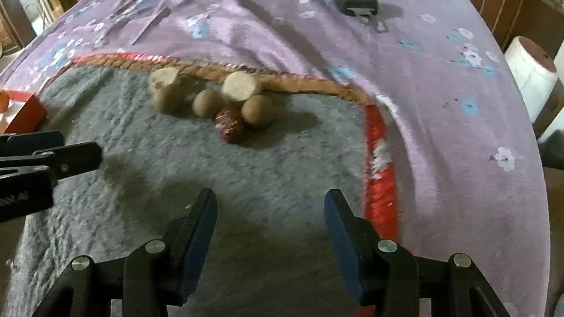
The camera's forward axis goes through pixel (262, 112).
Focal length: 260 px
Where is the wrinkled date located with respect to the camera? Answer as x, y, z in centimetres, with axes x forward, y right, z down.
17.4, -2.5, -0.5
